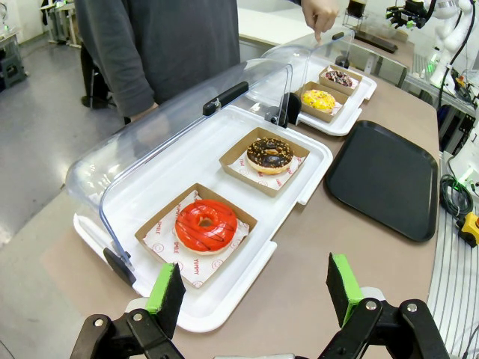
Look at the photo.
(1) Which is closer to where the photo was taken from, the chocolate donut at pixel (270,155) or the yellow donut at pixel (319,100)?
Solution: The chocolate donut
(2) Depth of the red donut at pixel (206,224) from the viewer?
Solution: Approximately 41.3 centimeters
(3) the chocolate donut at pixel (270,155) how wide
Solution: Approximately 9.3 centimeters
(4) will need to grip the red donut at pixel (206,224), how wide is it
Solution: Approximately 9.0 centimeters
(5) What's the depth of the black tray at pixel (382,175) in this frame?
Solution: Approximately 56.4 centimeters
